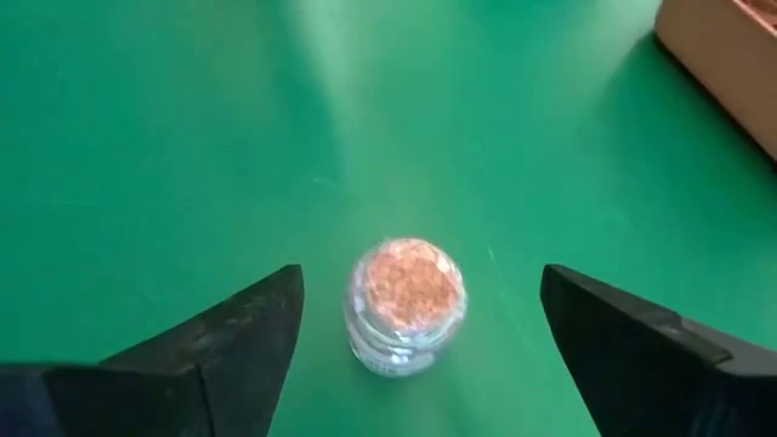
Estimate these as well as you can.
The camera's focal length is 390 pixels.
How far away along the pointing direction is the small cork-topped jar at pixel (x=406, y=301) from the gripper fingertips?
14 millimeters.

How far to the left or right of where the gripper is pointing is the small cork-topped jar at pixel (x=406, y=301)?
5 millimeters left.

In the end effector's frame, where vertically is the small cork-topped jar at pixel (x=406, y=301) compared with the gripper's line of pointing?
14 millimeters down.

